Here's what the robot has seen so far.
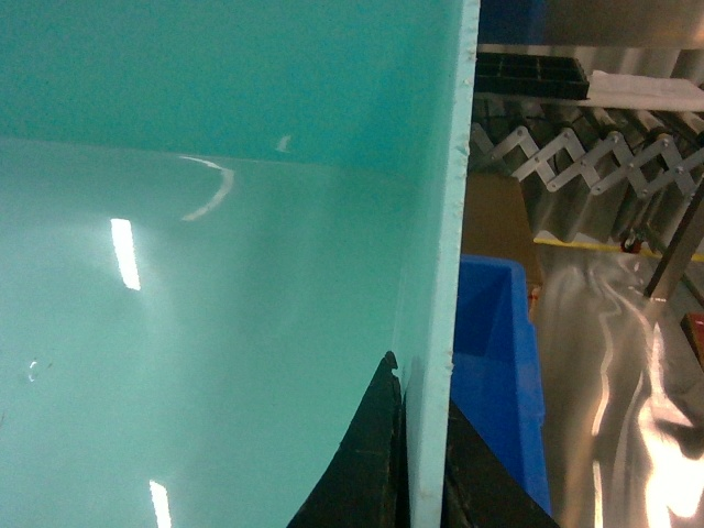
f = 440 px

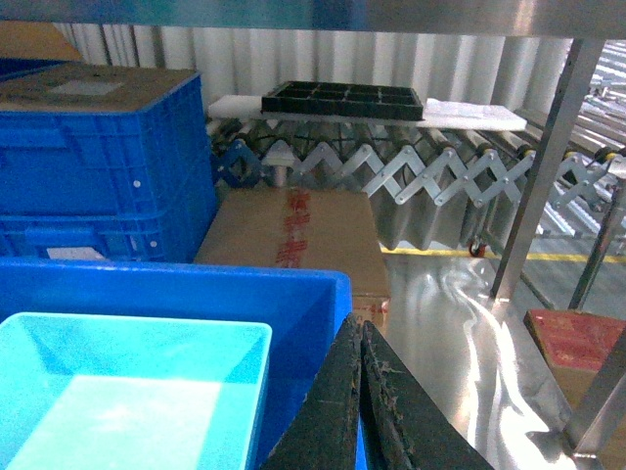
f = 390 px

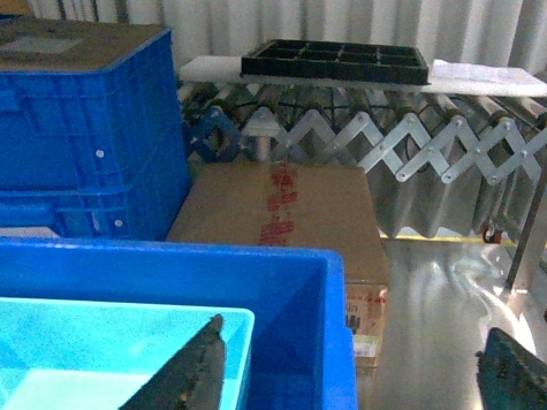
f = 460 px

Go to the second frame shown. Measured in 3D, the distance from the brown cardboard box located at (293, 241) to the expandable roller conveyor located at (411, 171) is 44.2 cm.
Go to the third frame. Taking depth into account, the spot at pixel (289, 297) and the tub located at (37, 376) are 31.4 cm apart.
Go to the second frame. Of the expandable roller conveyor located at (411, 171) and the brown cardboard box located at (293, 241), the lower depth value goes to the brown cardboard box.
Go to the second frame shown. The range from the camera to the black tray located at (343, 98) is 118.2 cm.
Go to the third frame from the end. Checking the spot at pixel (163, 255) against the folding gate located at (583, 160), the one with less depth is the spot at pixel (163, 255).
